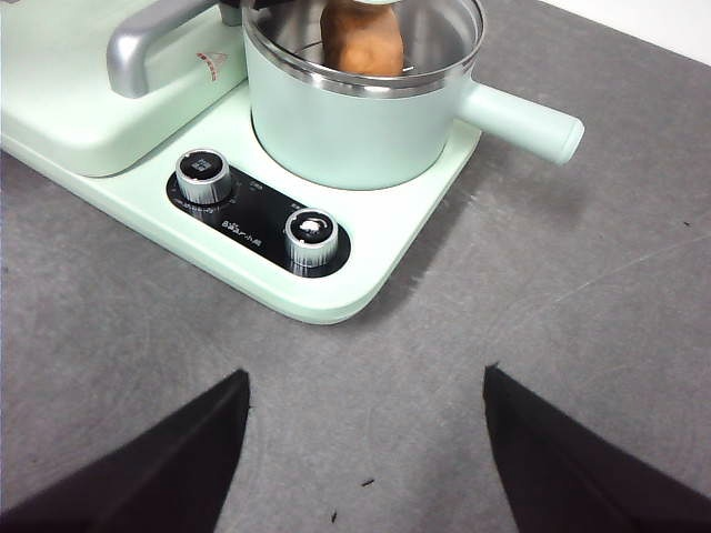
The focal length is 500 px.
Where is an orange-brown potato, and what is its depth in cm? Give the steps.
Location: (361, 38)
Edges: (321, 38), (402, 38)
Apparent size = 402 − 321 = 81 px
Real size ≈ 5.7 cm
Distance = focal length × real size ÷ apparent size = 500 × 5.7 ÷ 81 = 35.2 cm
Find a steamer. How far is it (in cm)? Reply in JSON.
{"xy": [356, 127], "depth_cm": 31.0}
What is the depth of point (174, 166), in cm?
35.0
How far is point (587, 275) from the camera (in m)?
0.409
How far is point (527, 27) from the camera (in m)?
0.618
